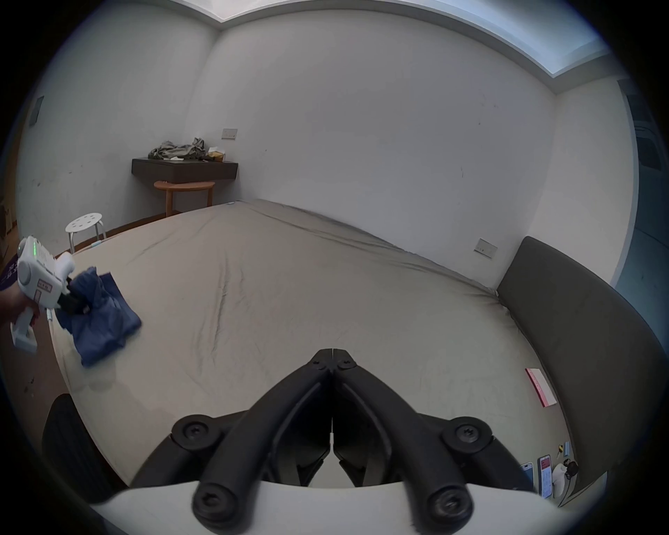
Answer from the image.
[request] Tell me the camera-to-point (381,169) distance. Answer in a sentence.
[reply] The distance from the camera to point (381,169) is 114.3 centimeters.
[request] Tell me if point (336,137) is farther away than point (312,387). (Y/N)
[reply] Y
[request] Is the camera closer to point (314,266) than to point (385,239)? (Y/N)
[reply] Y
